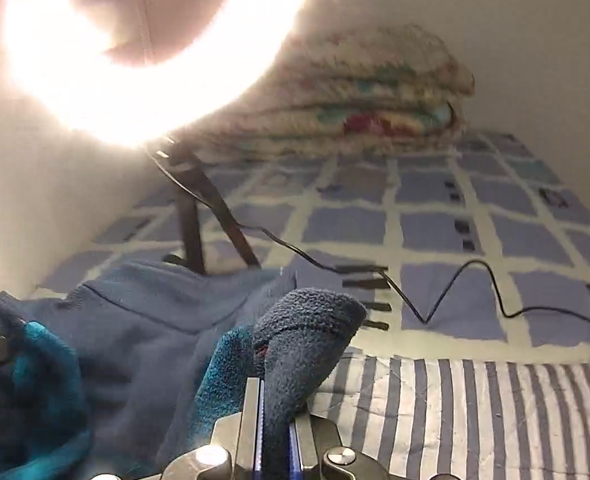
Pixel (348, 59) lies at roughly 710 mm from the camera.
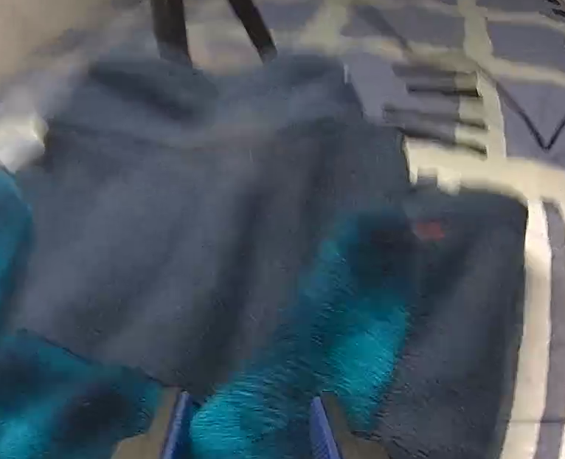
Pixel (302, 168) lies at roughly 187 mm from the camera.
